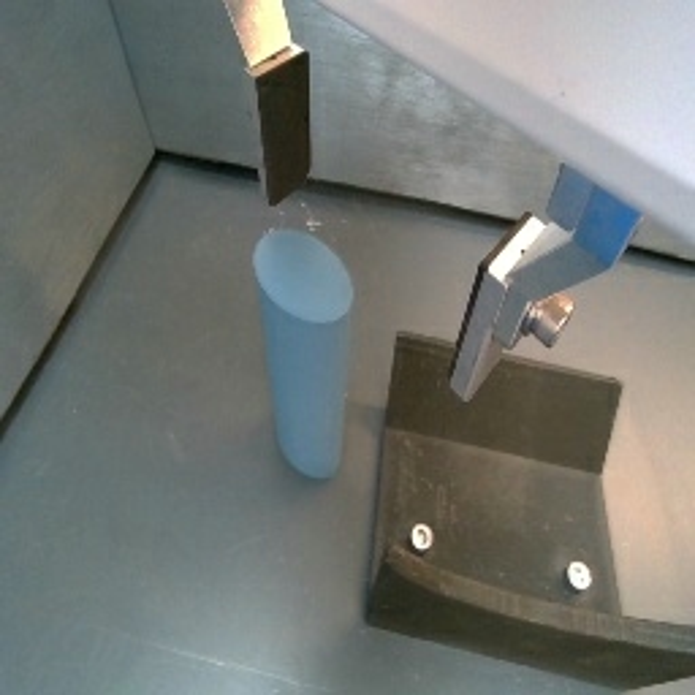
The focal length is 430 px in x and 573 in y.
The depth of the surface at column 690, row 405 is 26.0 centimeters.
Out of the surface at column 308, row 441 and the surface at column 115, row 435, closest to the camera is the surface at column 308, row 441.
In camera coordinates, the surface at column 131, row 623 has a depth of 19.4 centimeters.
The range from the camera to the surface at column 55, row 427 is 23.6 centimeters.
